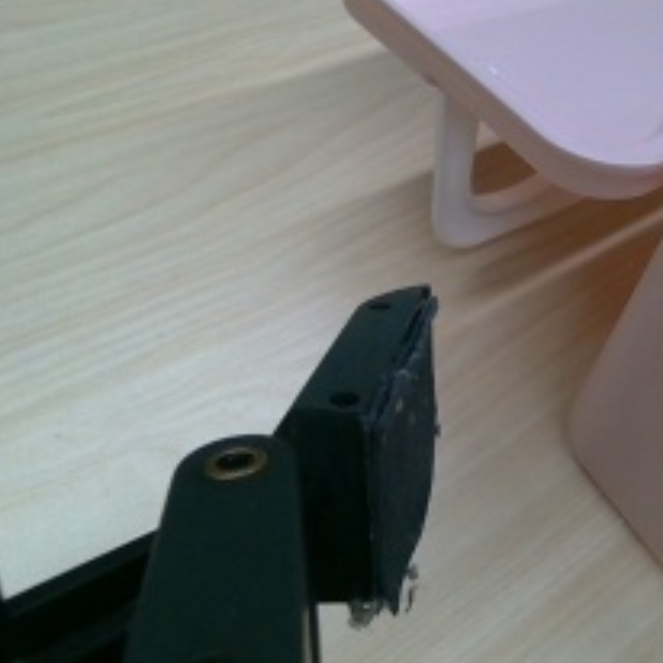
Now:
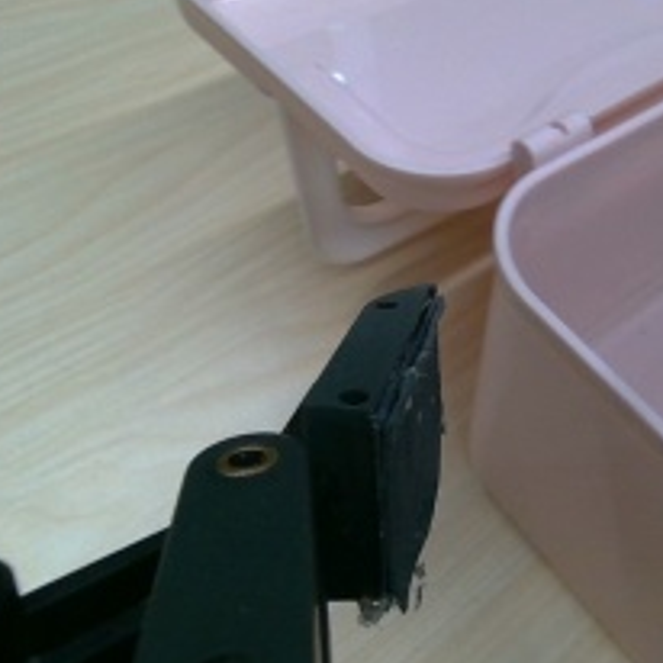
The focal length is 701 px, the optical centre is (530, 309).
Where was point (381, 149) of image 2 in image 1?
[556, 137]
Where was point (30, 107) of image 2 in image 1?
[157, 76]
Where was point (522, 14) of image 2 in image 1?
[646, 31]
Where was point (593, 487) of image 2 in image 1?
out of view
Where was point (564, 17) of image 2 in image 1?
out of view
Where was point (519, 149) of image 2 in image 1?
out of view
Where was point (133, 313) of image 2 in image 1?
[255, 276]
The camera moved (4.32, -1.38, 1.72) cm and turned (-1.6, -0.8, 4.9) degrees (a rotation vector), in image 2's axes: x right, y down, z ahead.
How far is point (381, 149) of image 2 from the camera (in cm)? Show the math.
Match in image 1: (556, 137)
Lens distortion: small
With the camera's turn undone = (556, 137) rotated by (1.6, 0.8, -4.9) degrees = (550, 114)
Shift in x = 550 - 381 = 169 px
Pixels from centre = 550 - 530 = 20 px
Depth = (focal length · move right - pixels from centre · move ahead) / shift = (701 · 4.32 - 20 · 1.72) / 169 = (3028.32 - 34.4) / 169 = 2993.92 / 169 = 17.7 cm
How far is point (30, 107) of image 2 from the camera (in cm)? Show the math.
Match in image 1: (157, 76)
Lens distortion: too large to triangulate
Depth by eye ≈ 31.2 cm
